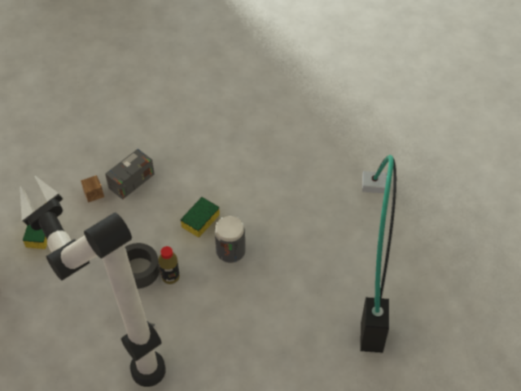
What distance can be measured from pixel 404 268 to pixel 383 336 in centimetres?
27.2

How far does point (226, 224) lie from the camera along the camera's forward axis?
2.183 m

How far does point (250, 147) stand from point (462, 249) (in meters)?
0.665

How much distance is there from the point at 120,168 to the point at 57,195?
41.9cm

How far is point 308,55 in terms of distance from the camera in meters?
2.709

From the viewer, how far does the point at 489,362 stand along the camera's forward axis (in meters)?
2.076

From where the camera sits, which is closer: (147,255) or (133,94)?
(147,255)

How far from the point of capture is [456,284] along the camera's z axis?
7.242 feet

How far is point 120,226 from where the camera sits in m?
1.629

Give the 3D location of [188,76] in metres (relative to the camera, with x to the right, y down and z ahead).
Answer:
(-0.223, -0.369, 2.656)

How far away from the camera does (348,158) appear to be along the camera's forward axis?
2458 millimetres

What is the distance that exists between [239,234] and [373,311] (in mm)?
393

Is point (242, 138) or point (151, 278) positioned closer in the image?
point (151, 278)

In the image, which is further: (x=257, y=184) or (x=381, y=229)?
(x=257, y=184)

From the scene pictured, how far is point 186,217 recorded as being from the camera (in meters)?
2.290

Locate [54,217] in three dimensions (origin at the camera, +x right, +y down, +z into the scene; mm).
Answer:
(-458, 48, 1907)

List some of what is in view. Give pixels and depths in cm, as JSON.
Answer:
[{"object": "block", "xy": [92, 188], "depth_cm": 233.5}, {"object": "box", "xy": [129, 173], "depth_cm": 233.8}]

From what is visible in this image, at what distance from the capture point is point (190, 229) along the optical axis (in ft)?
7.507
